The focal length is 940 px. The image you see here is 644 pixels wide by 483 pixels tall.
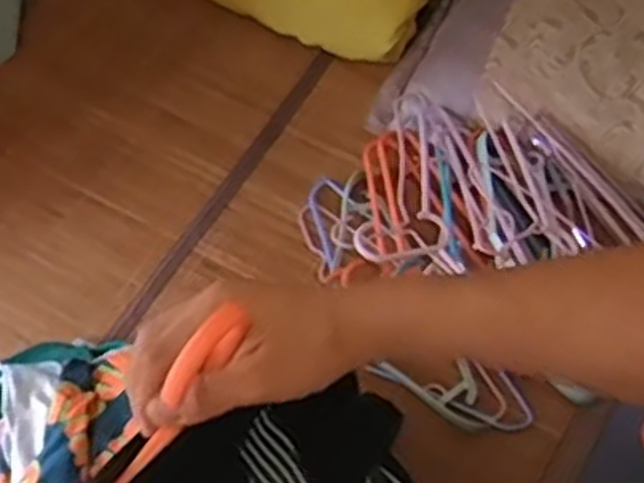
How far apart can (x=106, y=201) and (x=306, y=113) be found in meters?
0.308

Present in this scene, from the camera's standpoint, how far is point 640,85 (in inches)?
49.48

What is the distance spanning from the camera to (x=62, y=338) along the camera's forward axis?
1.249 metres

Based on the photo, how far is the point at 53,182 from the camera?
1367 millimetres

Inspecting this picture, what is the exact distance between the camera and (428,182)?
4.267 ft

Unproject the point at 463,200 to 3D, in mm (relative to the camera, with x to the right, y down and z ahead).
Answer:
(190, -56, 1253)

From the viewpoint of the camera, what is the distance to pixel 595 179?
1.238 m

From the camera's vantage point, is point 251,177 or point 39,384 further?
point 251,177

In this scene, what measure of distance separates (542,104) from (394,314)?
830 millimetres

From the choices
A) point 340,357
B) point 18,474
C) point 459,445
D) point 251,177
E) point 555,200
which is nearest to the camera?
point 340,357

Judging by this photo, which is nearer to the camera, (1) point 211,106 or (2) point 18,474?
(2) point 18,474

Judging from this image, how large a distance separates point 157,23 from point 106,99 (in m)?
0.142

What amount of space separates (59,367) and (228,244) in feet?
1.077

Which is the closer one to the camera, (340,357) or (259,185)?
(340,357)

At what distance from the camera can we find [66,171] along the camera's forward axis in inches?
54.13

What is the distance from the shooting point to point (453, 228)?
4.105ft

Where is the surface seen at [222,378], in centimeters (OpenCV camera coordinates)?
(-5.4, 7.4, 52.7)

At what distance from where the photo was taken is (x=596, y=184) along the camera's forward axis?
1237mm

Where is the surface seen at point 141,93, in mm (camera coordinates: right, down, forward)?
(-268, -222, 1425)

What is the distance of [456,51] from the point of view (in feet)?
4.363

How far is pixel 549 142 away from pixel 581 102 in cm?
7.5

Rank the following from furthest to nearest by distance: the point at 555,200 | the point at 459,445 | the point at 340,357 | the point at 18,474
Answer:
the point at 555,200 → the point at 459,445 → the point at 18,474 → the point at 340,357

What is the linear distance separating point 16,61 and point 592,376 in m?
1.178
